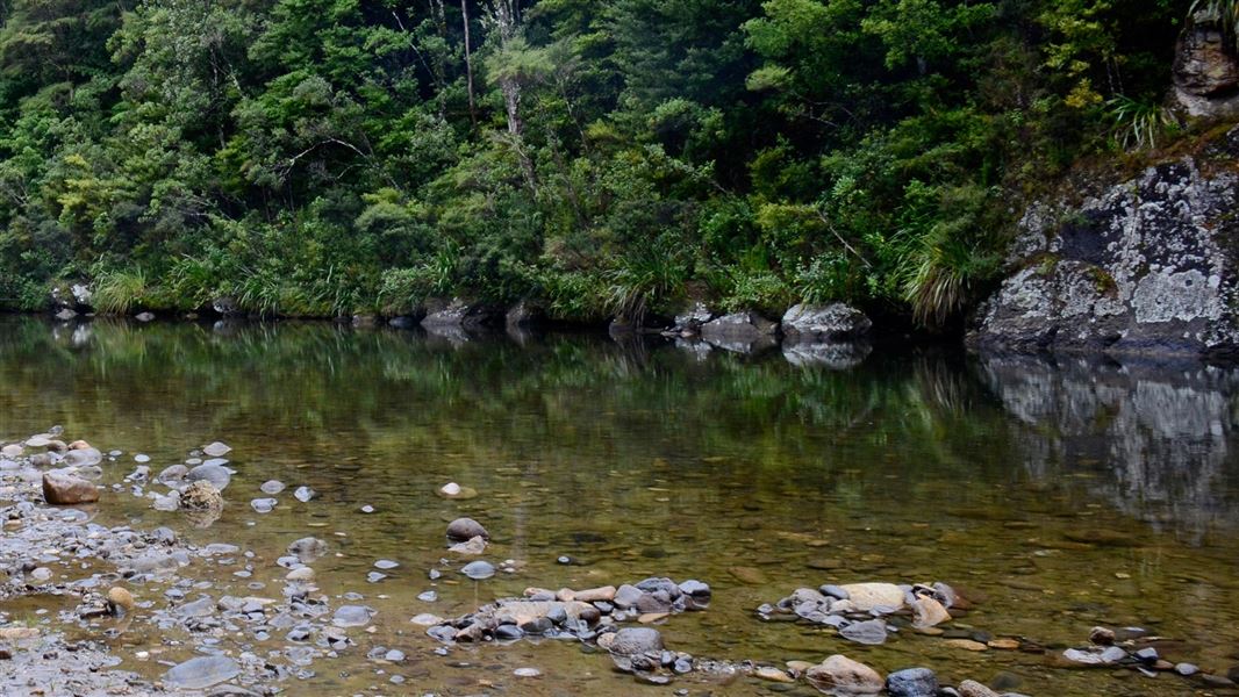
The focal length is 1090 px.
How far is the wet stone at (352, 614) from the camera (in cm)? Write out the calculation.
Endpoints: (332, 616), (372, 616)
Physical size ≈ 17.8 cm
Apparent size = 372 - 332 = 40 px
Distance = focal length · physical size / apparent size = 1090 · 17.8 / 40 = 485.1 cm
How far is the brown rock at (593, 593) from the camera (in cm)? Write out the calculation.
Endpoints: (574, 595), (616, 592)
Physical size ≈ 19.4 cm
Apparent size = √((616 - 574)² + (595 - 592)²) = 42 px
Distance = focal length · physical size / apparent size = 1090 · 19.4 / 42 = 503.5 cm
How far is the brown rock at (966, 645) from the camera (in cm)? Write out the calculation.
Endpoints: (945, 640), (988, 649)
Physical size ≈ 18.5 cm
Apparent size = √((988 - 945)² + (649 - 640)²) = 44 px
Distance = focal length · physical size / apparent size = 1090 · 18.5 / 44 = 458.3 cm
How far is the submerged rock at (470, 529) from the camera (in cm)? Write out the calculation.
Endpoints: (445, 535), (488, 531)
Physical size ≈ 24.6 cm
Apparent size = √((488 - 445)² + (535 - 531)²) = 43 px
Distance = focal length · physical size / apparent size = 1090 · 24.6 / 43 = 623.6 cm
